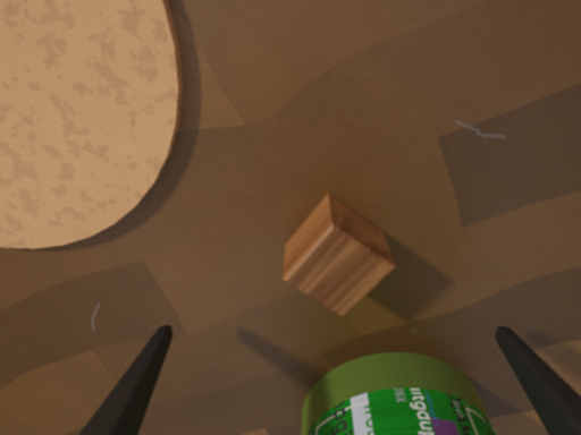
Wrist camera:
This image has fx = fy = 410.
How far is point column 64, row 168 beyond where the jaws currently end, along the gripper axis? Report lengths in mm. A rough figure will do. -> 12 mm
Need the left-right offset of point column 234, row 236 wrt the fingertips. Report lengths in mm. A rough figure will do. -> 29 mm to the left
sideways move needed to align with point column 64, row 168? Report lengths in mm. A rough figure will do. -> 73 mm to the left
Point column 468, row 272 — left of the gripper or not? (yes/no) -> No
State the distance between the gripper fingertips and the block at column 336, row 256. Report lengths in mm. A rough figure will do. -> 28 mm
